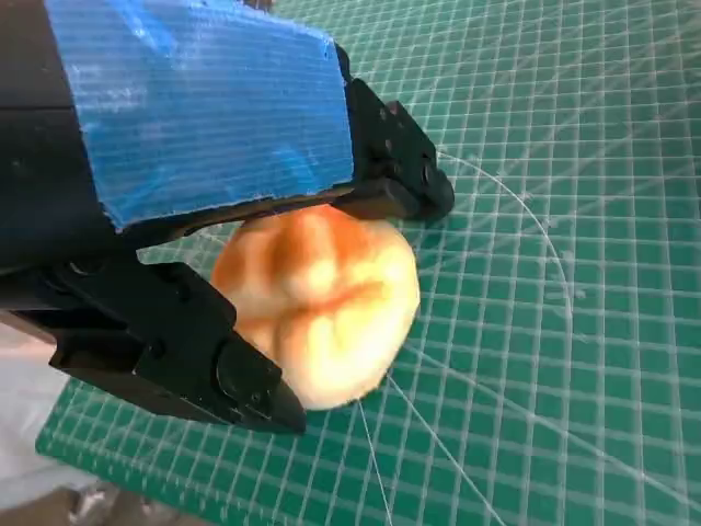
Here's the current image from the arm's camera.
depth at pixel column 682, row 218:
14.9 cm
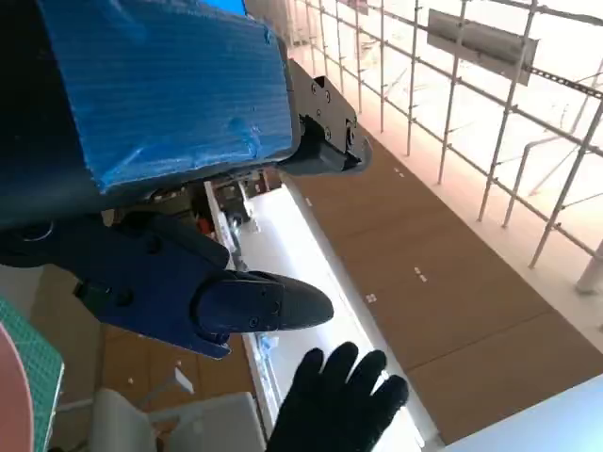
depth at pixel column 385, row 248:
283.2 cm
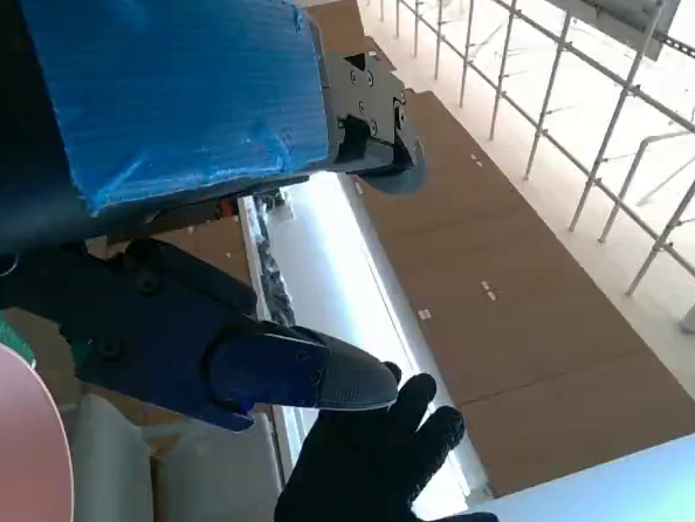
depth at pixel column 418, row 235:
295.5 cm
